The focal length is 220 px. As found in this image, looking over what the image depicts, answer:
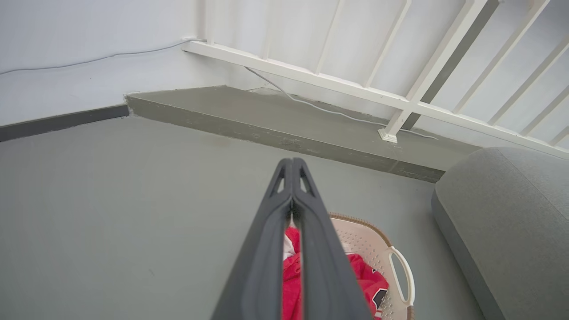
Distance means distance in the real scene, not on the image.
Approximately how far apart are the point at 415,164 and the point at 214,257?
0.787 metres

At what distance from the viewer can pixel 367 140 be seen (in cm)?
88.9

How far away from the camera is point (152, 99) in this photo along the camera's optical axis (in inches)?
29.00

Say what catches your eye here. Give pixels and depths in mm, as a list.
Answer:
- basket (364,240): 502 mm

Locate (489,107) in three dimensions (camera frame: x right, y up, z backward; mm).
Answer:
(977, 213, -986)

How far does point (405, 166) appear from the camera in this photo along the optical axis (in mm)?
850

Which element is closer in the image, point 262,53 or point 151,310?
point 151,310

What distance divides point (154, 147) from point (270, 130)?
0.379m

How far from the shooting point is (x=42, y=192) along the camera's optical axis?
0.488m

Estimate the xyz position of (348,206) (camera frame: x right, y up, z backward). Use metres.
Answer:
(0.207, -0.174, -0.692)

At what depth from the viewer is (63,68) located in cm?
56.0

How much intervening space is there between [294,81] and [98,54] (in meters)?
0.723

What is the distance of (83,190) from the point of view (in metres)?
0.521

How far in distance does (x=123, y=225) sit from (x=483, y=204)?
873mm

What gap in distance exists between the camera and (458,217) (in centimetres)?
58.7

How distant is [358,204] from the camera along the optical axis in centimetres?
70.5

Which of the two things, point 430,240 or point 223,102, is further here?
point 223,102

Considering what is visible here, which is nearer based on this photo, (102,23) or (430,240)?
(102,23)
